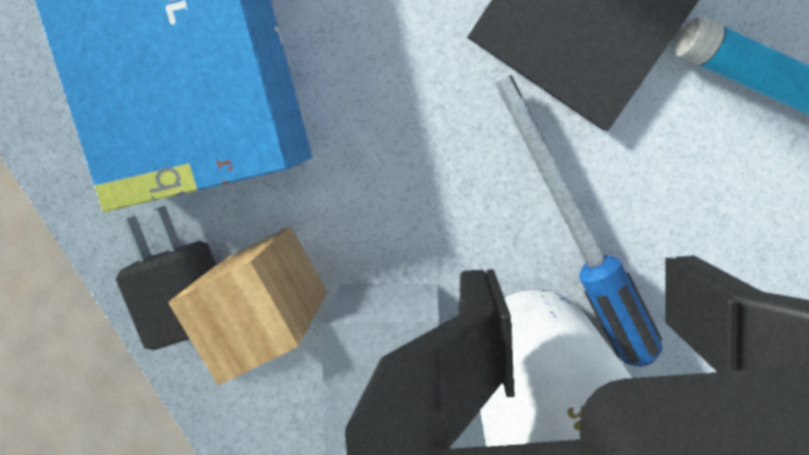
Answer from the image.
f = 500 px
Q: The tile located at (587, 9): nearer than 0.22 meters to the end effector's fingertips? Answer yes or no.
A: yes
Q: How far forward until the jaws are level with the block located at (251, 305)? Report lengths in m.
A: 0.017 meters
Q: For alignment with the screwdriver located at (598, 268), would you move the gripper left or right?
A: right
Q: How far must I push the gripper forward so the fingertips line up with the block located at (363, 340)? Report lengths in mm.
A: 27 millimeters
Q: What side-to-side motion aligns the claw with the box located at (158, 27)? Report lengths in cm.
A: 13.3 centimeters left
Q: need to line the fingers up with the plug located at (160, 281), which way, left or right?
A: left
